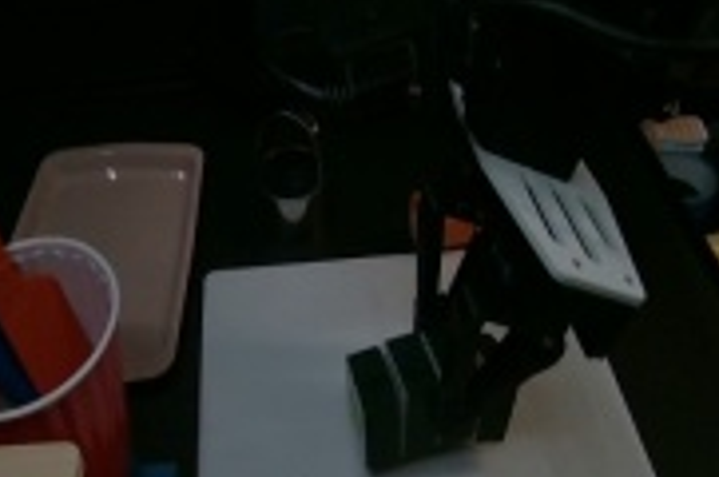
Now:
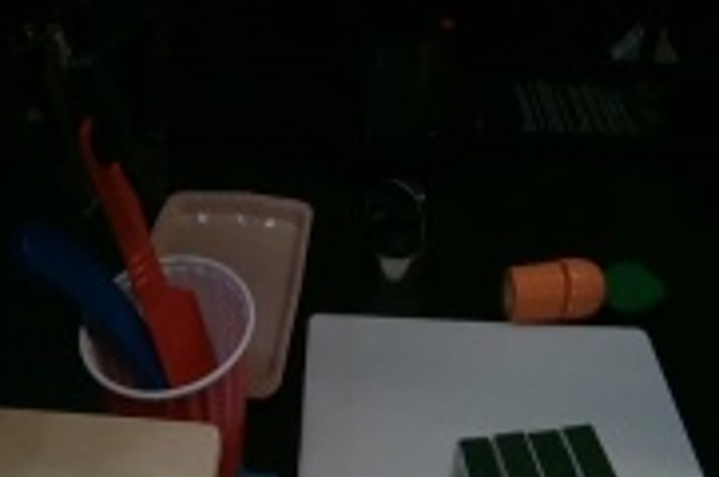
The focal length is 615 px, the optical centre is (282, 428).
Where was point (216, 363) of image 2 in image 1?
[86, 356]
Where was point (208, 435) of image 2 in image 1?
[65, 455]
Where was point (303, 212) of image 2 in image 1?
[193, 157]
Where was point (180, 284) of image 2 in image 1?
[39, 271]
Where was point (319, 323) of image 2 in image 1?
[216, 282]
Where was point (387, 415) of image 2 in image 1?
[292, 375]
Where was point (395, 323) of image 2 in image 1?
[297, 271]
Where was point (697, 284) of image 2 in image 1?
[608, 184]
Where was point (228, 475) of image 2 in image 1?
out of view
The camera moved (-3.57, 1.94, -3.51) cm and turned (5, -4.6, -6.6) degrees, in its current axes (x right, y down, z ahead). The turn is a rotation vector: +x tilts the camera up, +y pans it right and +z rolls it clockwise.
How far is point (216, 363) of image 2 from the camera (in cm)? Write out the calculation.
In image 1: (86, 356)
Lens distortion: small, but non-square pixels can throw off triangulation
Estimated depth ≈ 40.0 cm
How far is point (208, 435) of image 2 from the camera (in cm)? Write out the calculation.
In image 1: (65, 455)
Lens distortion: small
Corrected for the turn = (65, 455) rotated by (-5, 4.6, 6.6) degrees = (113, 486)
Parallax in x = 113 - 208 = -95 px
Pixels from centre = 113 - 282 = -169 px
Depth = (focal length · move right - pixels from centre · move ahead) / parallax = (615 · (-3.57) - (-169) · (-3.51)) / (-95) = (-2195.55 - 593.19) / (-95) = -2788.74 / (-95) = 29.4 cm
